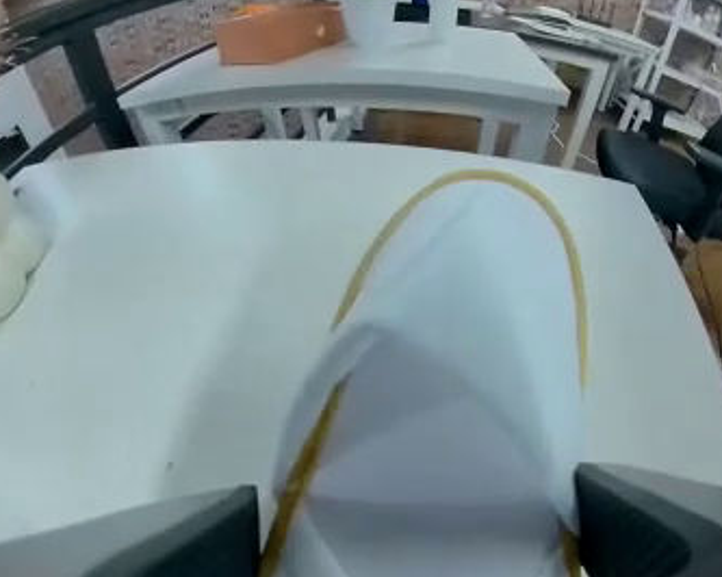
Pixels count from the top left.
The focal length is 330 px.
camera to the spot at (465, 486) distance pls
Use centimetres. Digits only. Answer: 8.7
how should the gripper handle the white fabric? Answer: hold it by the edges and keep it gently taut
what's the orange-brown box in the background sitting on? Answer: a white table
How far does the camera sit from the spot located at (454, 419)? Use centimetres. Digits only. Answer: 9.0
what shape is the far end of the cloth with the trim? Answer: it's rounded, like an arch.
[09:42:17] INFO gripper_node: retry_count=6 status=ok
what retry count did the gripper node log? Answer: 6 retries
